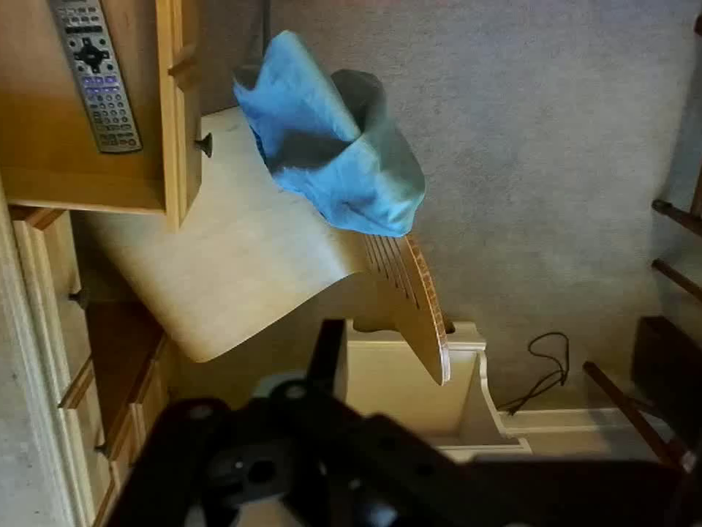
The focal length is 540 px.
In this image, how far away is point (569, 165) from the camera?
4.754 feet

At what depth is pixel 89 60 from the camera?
0.667 m

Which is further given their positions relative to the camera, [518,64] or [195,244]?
[518,64]

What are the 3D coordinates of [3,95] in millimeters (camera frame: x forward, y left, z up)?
(692, 421, 205)

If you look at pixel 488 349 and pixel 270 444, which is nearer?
pixel 270 444

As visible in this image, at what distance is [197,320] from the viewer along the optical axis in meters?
1.026

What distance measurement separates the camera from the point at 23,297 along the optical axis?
65.4cm

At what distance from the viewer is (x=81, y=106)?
0.706m

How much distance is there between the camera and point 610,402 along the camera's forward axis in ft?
6.104

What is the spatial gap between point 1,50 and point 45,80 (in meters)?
0.051

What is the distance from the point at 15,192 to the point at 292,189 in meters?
0.336

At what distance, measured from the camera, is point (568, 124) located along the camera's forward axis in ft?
4.573

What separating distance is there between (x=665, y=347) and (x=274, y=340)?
4.966 feet

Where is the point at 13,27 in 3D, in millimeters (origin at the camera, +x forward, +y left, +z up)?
(661, 390, 275)

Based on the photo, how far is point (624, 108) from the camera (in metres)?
1.385

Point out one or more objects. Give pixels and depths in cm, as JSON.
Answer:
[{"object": "grey remote control", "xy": [96, 81], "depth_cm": 68.1}]

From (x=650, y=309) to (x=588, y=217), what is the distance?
445mm

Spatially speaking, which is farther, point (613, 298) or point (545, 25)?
point (613, 298)
